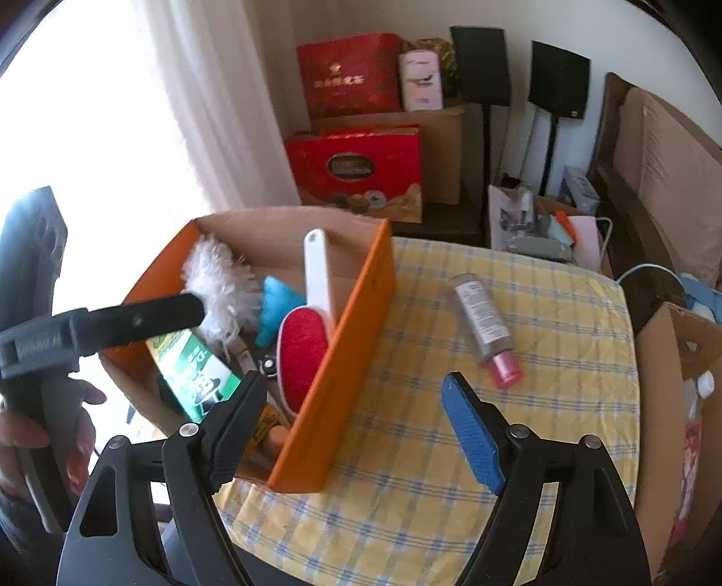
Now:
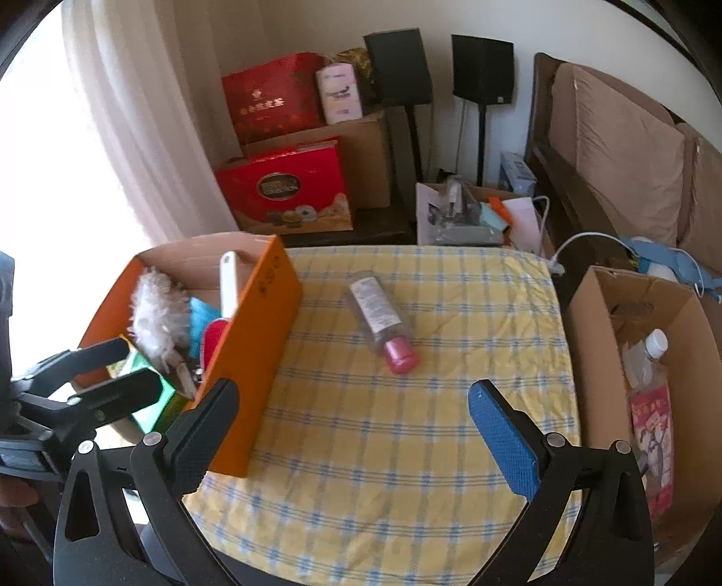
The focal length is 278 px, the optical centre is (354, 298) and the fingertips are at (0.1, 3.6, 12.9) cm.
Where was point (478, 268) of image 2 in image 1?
[567, 286]
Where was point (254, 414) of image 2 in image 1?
[339, 420]
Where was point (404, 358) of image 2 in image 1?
[512, 374]
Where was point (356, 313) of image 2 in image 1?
[458, 317]
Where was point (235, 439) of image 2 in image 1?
[313, 449]
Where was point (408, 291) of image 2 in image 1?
[505, 301]
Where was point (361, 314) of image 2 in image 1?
[467, 320]
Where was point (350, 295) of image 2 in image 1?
[454, 298]
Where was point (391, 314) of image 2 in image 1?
[500, 325]
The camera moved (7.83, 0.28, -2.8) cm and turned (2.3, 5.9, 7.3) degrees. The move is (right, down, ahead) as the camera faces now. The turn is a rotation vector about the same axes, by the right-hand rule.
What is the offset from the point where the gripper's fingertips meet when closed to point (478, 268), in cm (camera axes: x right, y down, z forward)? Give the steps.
Same point in image 1: (567, 286)
Lens distortion: too large to triangulate
Estimated depth ~ 33.0 cm
Right of the camera ~ 15.9 cm
Down from the camera ~ -3.9 cm
From the fingertips = (right, down, depth) - fingertips = (15.9, -3.9, 33.0) - (0.1, 3.6, 12.9) = (15.8, -7.5, 20.1) cm
Between the fingers? no
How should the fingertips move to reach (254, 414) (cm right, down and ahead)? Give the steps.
Same point in image 1: (339, 420)
Lens distortion: too large to triangulate
Estimated depth ~ 23.7 cm
Right of the camera ~ -9.5 cm
Down from the camera ~ 11.0 cm
From the fingertips = (right, down, depth) - fingertips = (-9.5, 11.0, 23.7) - (0.1, 3.6, 12.9) = (-9.6, 7.4, 10.8) cm
Between the fingers? no
